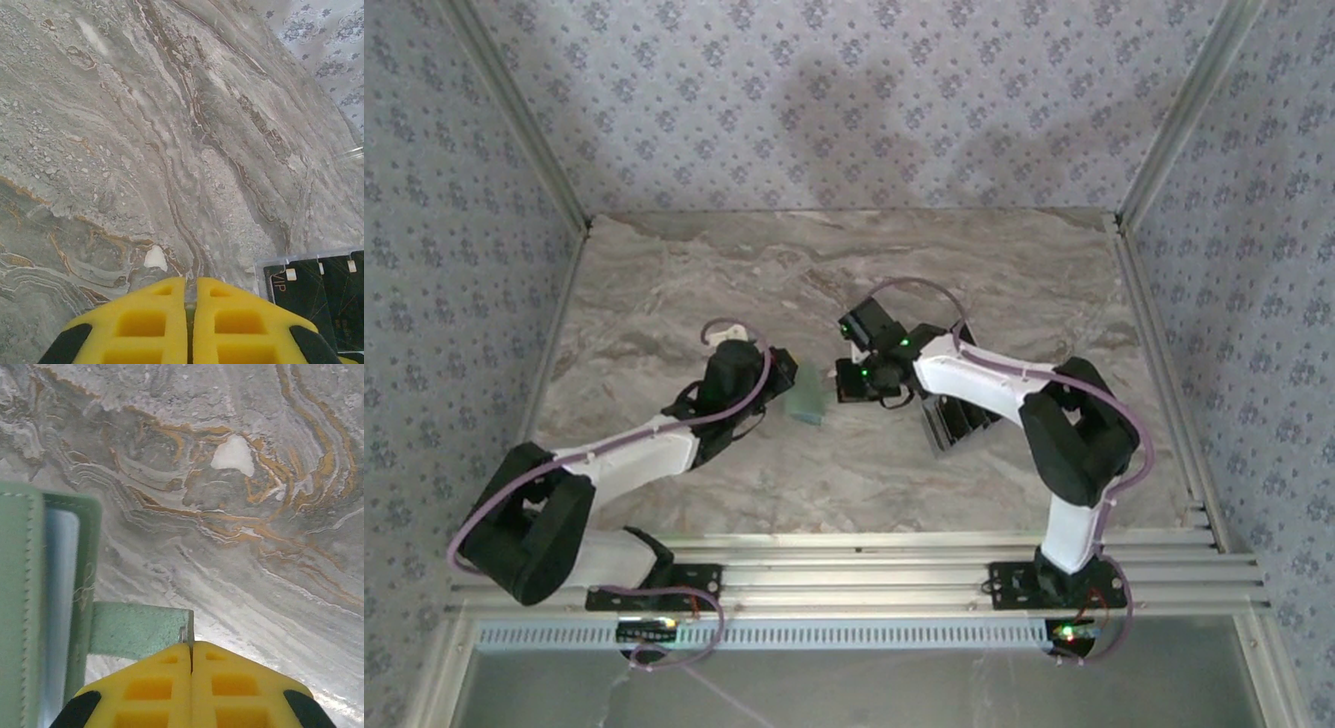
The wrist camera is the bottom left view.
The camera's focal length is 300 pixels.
[request] Taking the pale sleeve seen at (59, 591) as the closer one, how much farther is the spot at pixel (291, 616)?
(a) 5 centimeters (b) 9 centimeters (c) 3 centimeters
[reply] (a)
[request] What's the 3D distance the green strap seen at (138, 630) to the pale sleeve seen at (59, 591)? Roughly is fine.
[reply] 3 centimeters
[request] What's the spatial distance between the spot at pixel (131, 531) and the spot at pixel (346, 429)?
(a) 12 centimeters (b) 20 centimeters
[reply] (a)
